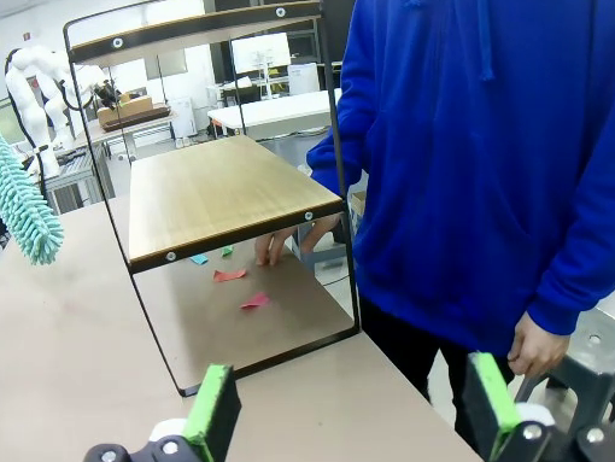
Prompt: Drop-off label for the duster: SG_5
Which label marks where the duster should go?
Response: It should go to SG_5.

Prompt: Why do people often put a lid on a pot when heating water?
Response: A lid traps heat and steam, so the water boils sooner and less energy is wasted.

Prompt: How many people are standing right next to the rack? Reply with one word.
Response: One

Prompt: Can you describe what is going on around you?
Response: A person in a blue hoodie is standing beside a table that holds a black-framed rack with wooden boards, and one of their hands is reaching in near some small coloured scraps. A fluffy teal duster pokes in from the left, and a white robot arm stands in the background of what looks like a lab or workshop.

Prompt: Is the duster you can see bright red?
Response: No, the duster is teal.

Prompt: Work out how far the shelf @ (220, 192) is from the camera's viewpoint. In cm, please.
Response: 47.1 centimeters

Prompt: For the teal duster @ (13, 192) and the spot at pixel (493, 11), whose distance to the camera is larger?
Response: The teal duster @ (13, 192)

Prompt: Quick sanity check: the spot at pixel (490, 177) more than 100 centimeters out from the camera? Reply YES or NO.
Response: NO

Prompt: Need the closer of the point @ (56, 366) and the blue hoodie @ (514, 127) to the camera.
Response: The blue hoodie

